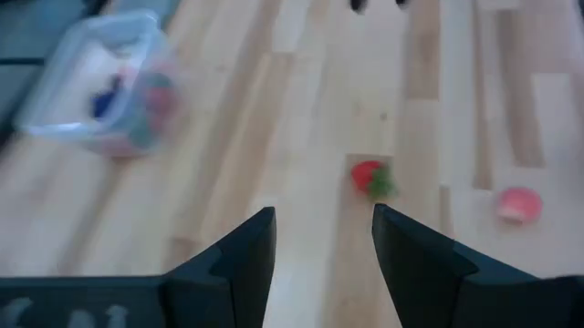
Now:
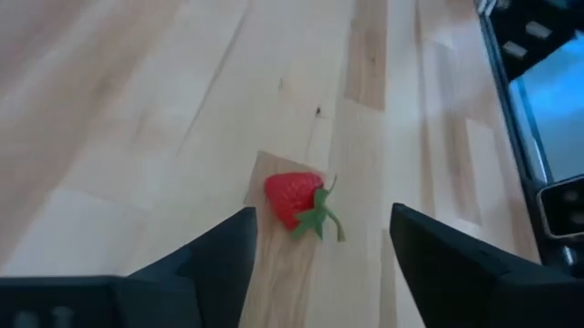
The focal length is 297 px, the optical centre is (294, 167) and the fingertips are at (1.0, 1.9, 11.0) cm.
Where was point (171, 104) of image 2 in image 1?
[291, 138]
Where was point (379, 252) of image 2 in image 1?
[438, 199]
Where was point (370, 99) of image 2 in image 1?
[425, 94]
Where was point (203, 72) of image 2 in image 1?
[305, 112]
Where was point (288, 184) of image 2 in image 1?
[360, 169]
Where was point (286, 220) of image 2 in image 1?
[364, 190]
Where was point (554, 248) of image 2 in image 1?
out of view
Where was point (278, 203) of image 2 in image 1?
[358, 181]
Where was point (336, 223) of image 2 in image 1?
[394, 188]
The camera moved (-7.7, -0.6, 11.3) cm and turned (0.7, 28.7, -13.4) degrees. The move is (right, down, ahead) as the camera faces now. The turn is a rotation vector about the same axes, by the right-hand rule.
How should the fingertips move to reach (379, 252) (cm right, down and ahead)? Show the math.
Same point in image 1: (438, 199)
Lens distortion: small
Corrected for the turn = (438, 199) rotated by (-0.7, -28.7, 13.4) degrees = (270, 212)
Shift in x = 270 − 379 = -109 px
Pixels from centre = 270 − 294 = -24 px
Depth = (focal length × move right − pixels from centre × move ahead) / shift = (297 × (-7.7) − (-24) × 11.3) / (-109) = (-2286.9 − (-271.2)) / (-109) = -2015.7 / (-109) = 18.5 cm
Right of the camera = (x − centre x) × depth / focal length = (379 − 294) × 18.5 / 297 = 5.3 cm
Down from the camera = (y − centre y) × depth / focal length = (252 − 167) × 18.5 / 297 = 5.3 cm
Offset = (right, down, depth) − fingertips = (5.3, 5.3, 18.5) − (1.0, 1.9, 11.0) = (4.3, 3.4, 7.5) cm
Is that point where the fingertips would close? no
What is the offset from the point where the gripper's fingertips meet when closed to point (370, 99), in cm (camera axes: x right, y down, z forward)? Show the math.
Same point in image 1: (425, 94)
Lens distortion: small
Corrected for the turn = (425, 94) rotated by (-0.7, -28.7, 13.4) degrees = (281, 117)
Shift in x = 281 − 370 = -89 px
Pixels from centre = 281 − 294 = -13 px
Depth = (focal length × move right − pixels from centre × move ahead) / shift = (297 × (-7.7) − (-13) × 11.3) / (-89) = (-2286.9 − (-146.9)) / (-89) = -2140 / (-89) = 24.0 cm
Right of the camera = (x − centre x) × depth / focal length = (370 − 294) × 24.0 / 297 = 6.1 cm
Down from the camera = (y − centre y) × depth / focal length = (99 − 167) × 24.0 / 297 = -5.5 cm
Offset = (right, down, depth) − fingertips = (6.1, -5.5, 24.0) − (1.0, 1.9, 11.0) = (5.1, -7.4, 13.0) cm
Is that point where the fingertips would close? no
